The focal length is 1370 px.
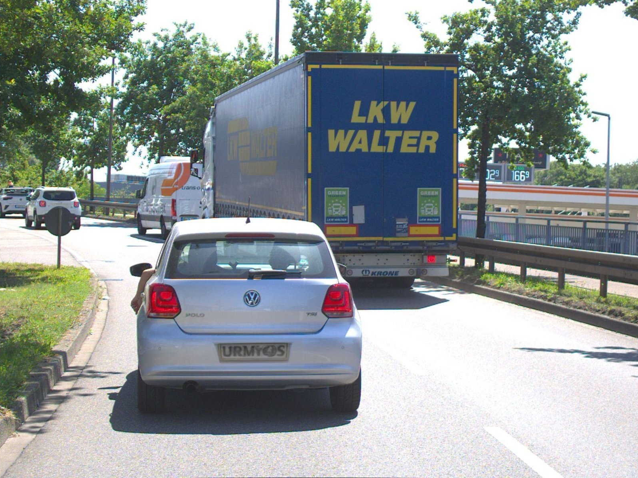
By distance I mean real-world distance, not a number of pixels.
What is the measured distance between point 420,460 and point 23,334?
7.19 m

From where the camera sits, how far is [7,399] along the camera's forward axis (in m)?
9.21

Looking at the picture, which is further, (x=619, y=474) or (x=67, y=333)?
(x=67, y=333)

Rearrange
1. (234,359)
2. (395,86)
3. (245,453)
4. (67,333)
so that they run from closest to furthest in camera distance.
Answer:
1. (245,453)
2. (234,359)
3. (67,333)
4. (395,86)

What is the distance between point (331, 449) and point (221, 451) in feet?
2.46

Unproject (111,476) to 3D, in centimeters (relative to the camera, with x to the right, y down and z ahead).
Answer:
(-118, 134, 774)

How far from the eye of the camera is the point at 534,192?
2884 inches

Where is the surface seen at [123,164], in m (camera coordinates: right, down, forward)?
(-10.17, -3.86, 70.71)

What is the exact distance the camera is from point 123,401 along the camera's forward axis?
10.8 metres

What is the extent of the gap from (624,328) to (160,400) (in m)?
9.00

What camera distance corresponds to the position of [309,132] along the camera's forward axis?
2284 cm

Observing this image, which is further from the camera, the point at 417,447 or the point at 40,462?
the point at 417,447

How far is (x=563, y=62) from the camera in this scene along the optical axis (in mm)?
27413

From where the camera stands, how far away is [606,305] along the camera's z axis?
18.6 metres

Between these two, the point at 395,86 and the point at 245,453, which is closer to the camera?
the point at 245,453

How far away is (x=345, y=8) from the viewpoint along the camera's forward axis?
38134mm

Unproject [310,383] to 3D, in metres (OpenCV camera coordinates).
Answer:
(-0.06, 1.00, 9.48)

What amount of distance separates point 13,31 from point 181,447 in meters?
10.1

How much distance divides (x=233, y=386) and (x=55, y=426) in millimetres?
1291

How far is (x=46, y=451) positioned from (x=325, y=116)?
1638 centimetres

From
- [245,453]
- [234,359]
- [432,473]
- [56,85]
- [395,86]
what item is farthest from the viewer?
[56,85]

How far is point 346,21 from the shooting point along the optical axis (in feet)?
130

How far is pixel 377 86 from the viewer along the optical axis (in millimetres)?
22071
